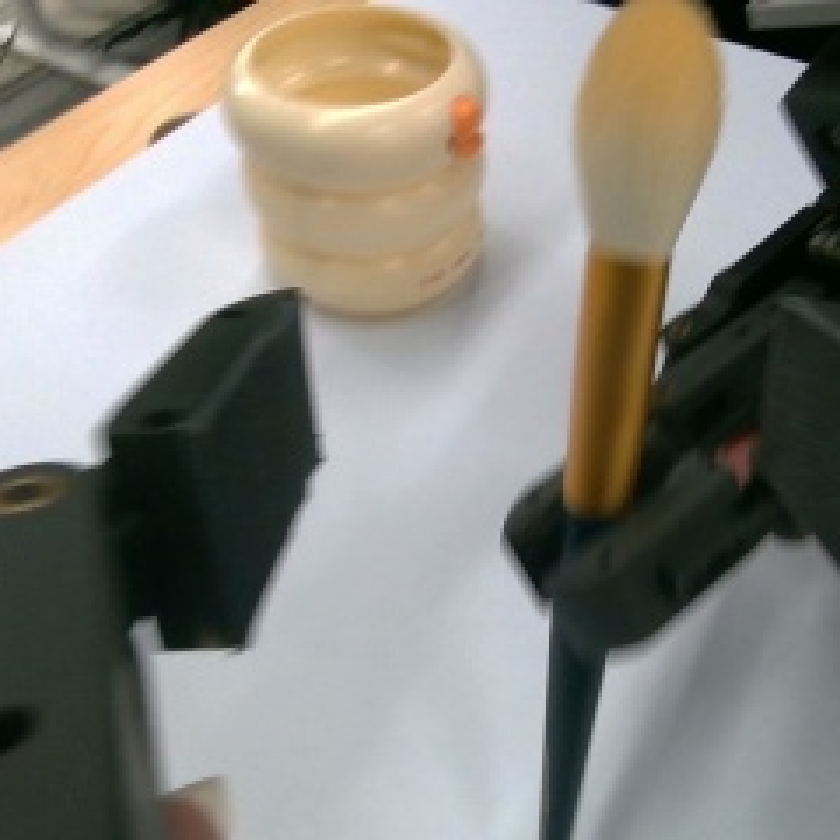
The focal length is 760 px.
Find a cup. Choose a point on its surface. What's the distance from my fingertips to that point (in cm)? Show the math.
Where the fingertips would meet: at (530, 387), depth ≈ 10.8 cm
Cup: at (397, 232), depth ≈ 30.3 cm
Forward = object depth - fingertip depth = 30.3 - 10.8 = 19.5 cm
Right of the fingertips ≈ -4.5 cm
Down from the fingertips ≈ -7.0 cm
Straight-line distance = √(forward² + right² + down²) = √(19.5² + (-4.5)² + (-7.0)²) = 21.2 cm
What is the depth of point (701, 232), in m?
0.385
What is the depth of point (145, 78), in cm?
49.7
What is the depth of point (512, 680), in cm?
24.7
